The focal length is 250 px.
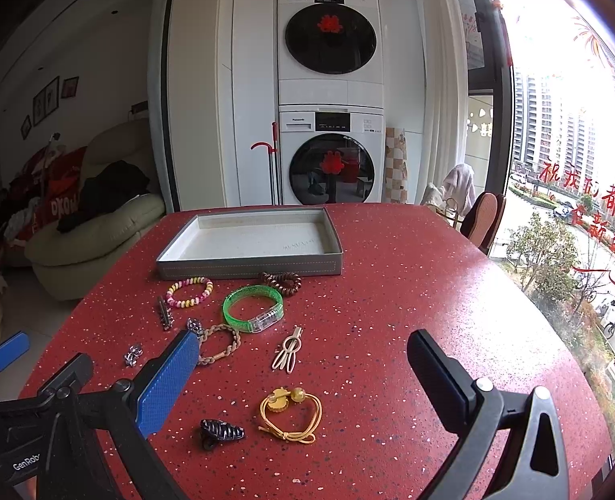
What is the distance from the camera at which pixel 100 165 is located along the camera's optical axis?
118.3cm

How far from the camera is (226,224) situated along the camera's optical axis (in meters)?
0.53

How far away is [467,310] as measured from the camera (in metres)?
0.28

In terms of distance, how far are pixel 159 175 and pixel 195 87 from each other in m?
0.50

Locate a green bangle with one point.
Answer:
[252,307]

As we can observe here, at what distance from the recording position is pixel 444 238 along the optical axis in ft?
1.56

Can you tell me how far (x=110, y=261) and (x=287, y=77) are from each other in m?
1.30

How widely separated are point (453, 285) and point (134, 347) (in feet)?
1.48

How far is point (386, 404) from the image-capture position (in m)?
0.18

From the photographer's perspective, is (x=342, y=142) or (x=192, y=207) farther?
(x=342, y=142)

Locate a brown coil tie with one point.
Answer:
[280, 281]

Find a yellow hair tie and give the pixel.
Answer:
(291, 413)

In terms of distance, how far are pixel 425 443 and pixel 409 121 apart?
1.69m

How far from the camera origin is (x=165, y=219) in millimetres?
622

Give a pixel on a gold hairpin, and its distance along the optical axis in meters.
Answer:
(287, 349), 0.242 meters

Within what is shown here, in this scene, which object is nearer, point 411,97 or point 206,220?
point 206,220

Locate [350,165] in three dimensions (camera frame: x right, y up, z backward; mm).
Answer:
(250, 490, -1366)

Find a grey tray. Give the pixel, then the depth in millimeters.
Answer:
(250,265), 349 millimeters

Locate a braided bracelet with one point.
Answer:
(219,344)

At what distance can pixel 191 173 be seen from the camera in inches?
42.70

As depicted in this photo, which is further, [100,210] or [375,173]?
[375,173]

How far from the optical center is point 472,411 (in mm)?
52

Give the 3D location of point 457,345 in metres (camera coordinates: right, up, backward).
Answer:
(0.175, -0.108, -0.233)
